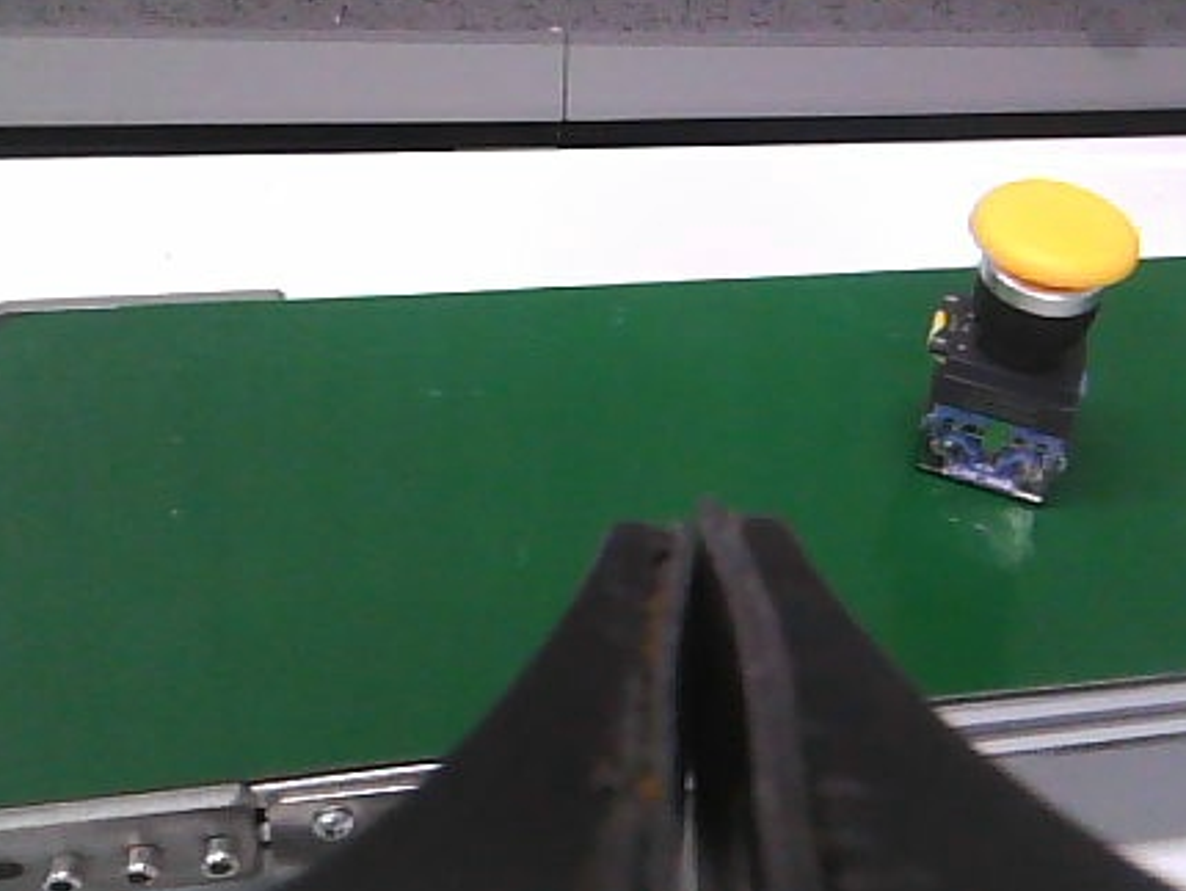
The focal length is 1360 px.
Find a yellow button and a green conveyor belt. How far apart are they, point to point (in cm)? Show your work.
Yellow button: at (1049, 233), depth ≈ 32.3 cm
Green conveyor belt: at (246, 539), depth ≈ 32.0 cm
Gap in the image plane ≈ 20.2 cm
Depth gap = 32.3 - 32.0 = 0.3 cm
Straight-line distance = √(gap in the image plane² + depth gap²) = √(20.2² + 0.3²) = 20.2 cm
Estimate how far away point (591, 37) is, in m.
0.566
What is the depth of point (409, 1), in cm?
52.9
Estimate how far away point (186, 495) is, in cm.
32.9
